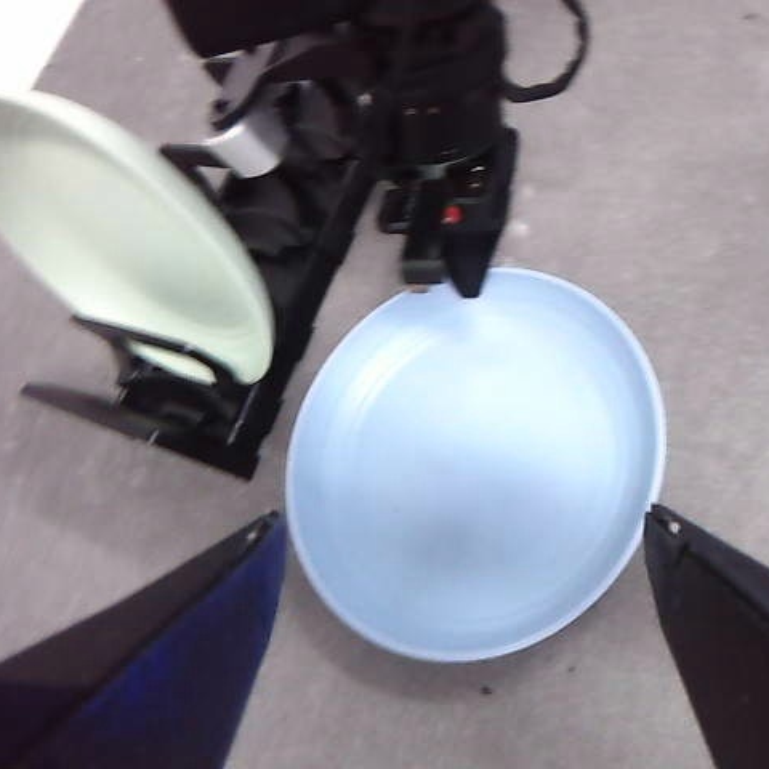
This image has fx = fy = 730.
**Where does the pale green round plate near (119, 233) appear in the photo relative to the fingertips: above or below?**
above

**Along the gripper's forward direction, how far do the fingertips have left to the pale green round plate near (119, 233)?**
approximately 12.2 in

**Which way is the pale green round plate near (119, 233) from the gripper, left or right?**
left

